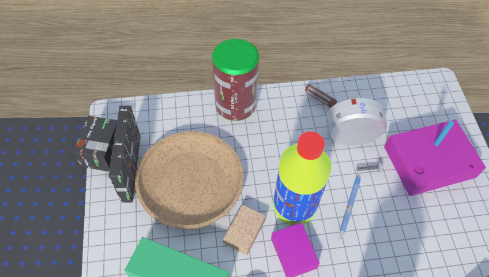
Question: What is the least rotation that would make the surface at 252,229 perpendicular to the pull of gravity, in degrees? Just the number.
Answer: 0

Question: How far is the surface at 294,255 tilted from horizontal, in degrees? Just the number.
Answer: 0

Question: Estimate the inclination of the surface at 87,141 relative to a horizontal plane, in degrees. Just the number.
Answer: 0

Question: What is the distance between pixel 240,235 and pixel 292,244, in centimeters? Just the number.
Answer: 7

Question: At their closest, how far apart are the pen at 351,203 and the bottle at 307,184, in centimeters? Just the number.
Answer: 4

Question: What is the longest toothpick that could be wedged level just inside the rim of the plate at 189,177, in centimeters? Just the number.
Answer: 14

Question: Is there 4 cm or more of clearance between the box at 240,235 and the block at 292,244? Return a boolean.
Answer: False

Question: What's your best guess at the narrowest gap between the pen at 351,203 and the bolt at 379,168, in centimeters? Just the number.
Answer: 1

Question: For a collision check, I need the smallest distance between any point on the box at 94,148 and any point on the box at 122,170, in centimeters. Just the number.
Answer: 1

